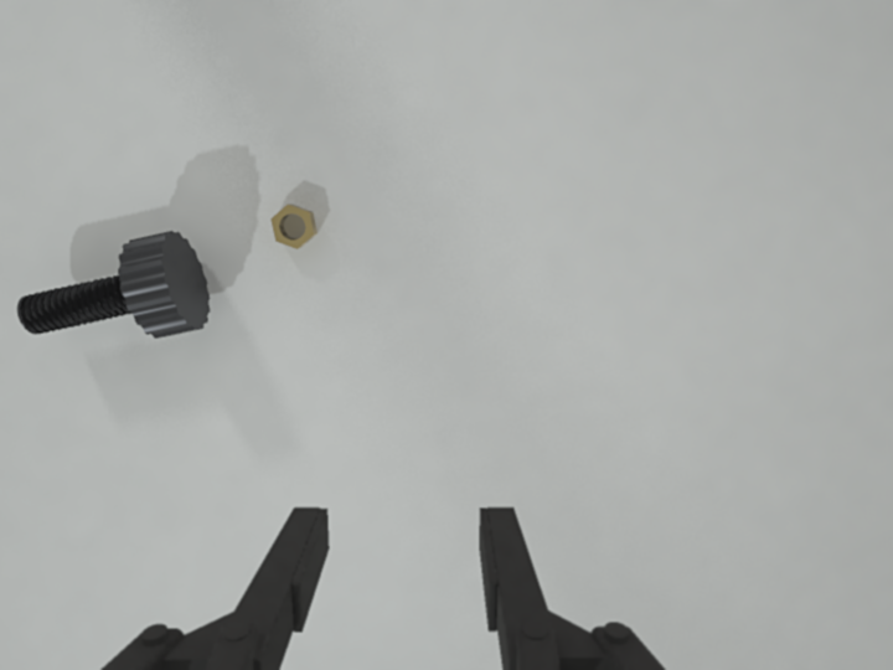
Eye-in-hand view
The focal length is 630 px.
[request] Need the left-right offset of the nut wrt the fingertips. Use inches. Round it.
[reply] 3in left.
[request] Is the bolt left or right of the gripper, and by how much, in inches? Round it.
[reply] 5in left.
[request] What distance along the pointing axis separates the jaws from the bolt, in inches? Round it.
[reply] 5in.
[request] How far off are the gripper fingertips from the surface at <618, 511>, in inches? Round it.
[reply] 9in.
[request] Which way to the surface at <143, 37> from the tool tip, left or right?
[reply] Left.
